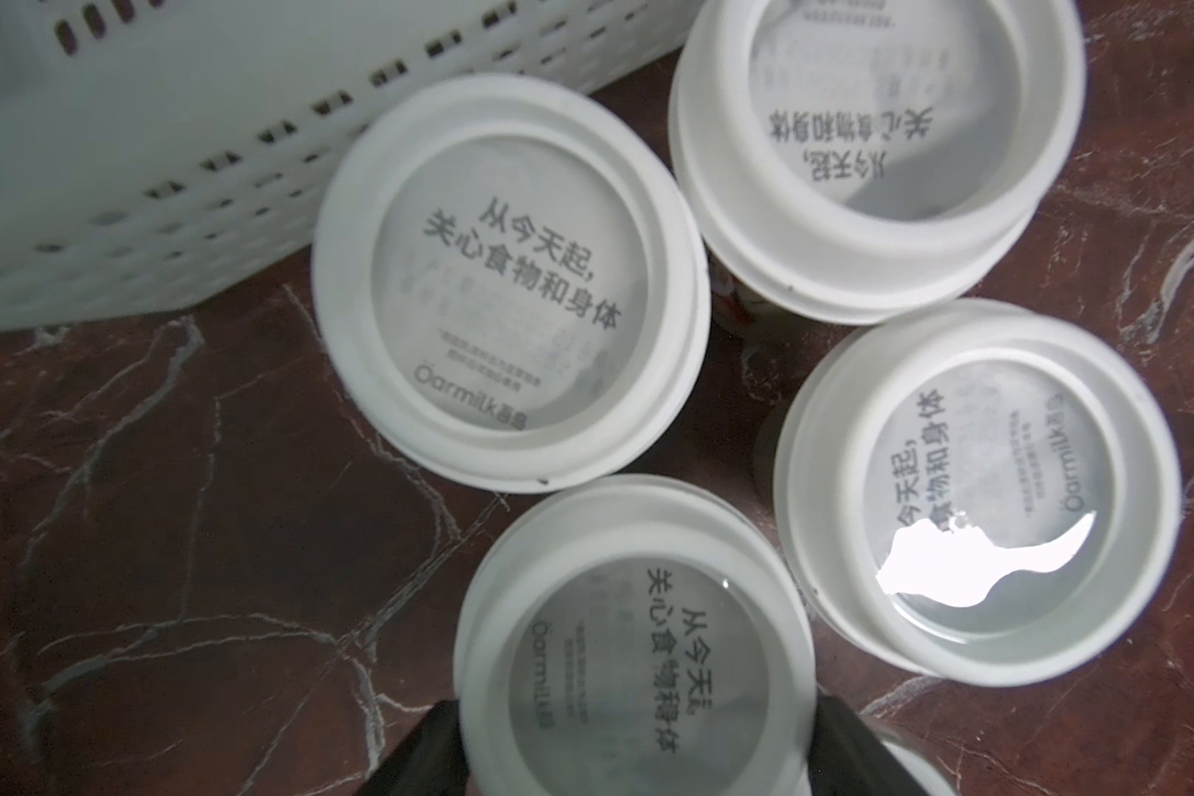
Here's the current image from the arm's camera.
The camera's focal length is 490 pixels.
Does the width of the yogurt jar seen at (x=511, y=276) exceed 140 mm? No.
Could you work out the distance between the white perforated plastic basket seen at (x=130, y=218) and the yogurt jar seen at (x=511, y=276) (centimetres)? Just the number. 6.2
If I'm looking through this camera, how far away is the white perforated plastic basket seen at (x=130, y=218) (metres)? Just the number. 0.082
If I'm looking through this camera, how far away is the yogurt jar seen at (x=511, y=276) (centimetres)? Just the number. 9.5
